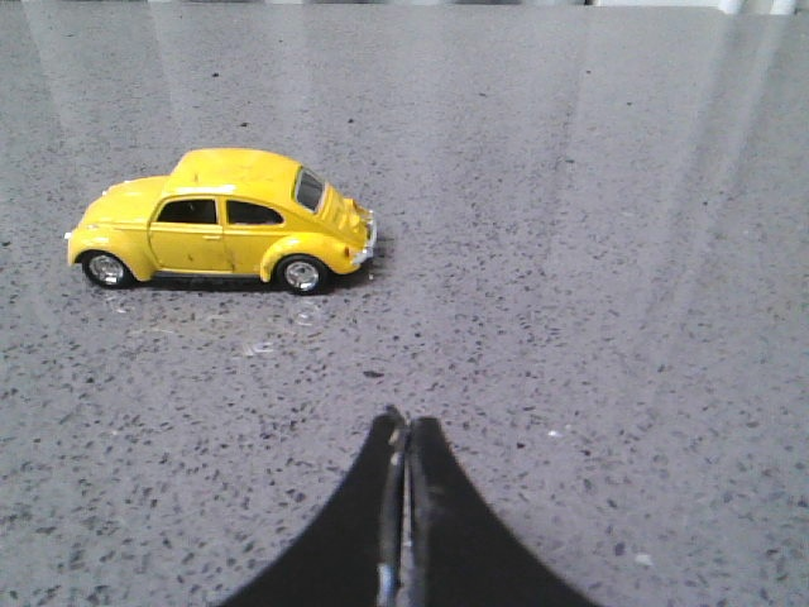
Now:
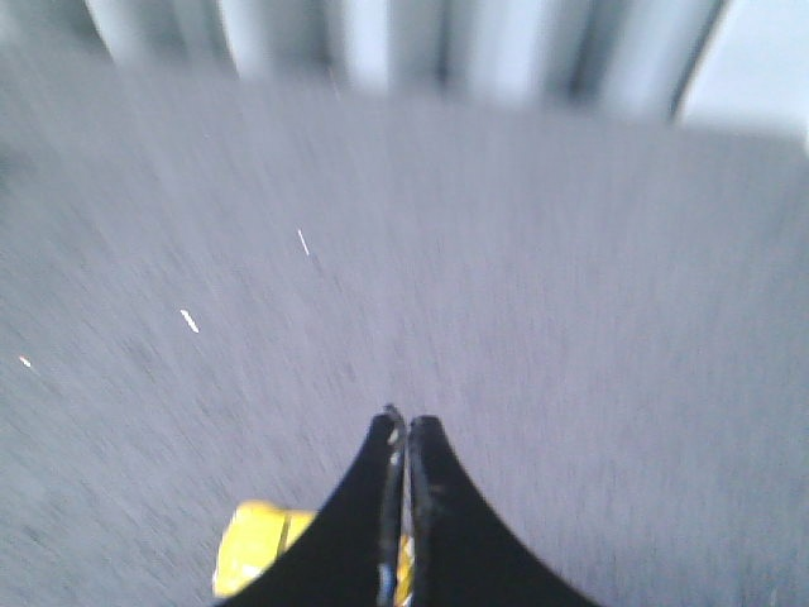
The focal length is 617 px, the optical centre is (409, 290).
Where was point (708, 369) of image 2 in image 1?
[667, 114]
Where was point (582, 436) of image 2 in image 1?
[532, 156]
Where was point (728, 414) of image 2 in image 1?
[698, 135]
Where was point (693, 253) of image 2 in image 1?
[632, 60]
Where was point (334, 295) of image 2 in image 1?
[243, 93]
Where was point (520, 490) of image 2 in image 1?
[461, 190]
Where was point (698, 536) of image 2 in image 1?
[688, 206]
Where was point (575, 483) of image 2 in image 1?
[529, 182]
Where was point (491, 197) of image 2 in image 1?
[417, 43]
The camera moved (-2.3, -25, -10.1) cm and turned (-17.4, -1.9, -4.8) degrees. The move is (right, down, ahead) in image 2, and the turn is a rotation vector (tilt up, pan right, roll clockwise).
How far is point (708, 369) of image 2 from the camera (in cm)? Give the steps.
Match in image 1: (667, 114)
Lens distortion: small
Corrected for the turn = (667, 114) rotated by (17.4, 1.9, 4.8) degrees = (756, -92)
Shift in y = -92 - 369 = -461 px
Pixels from centre = -92 - 290 = -382 px
Depth = (focal length * move down - pixels from centre * move ahead) / shift = (617 * (-25) - (-382) * (-10.1)) / (-461) = (-15425 - 3858.2) / (-461) = -19283.2 / (-461) = 41.8 cm
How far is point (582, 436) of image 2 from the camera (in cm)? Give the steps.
Match in image 1: (532, 156)
Lens distortion: small
Corrected for the turn = (532, 156) rotated by (17.4, 1.9, 4.8) degrees = (591, -49)
Shift in y = -49 - 436 = -485 px
Pixels from centre = -49 - 290 = -339 px
Depth = (focal length * move down - pixels from centre * move ahead) / shift = (617 * (-25) - (-339) * (-10.1)) / (-485) = (-15425 - 3423.9) / (-485) = -18848.9 / (-485) = 38.9 cm
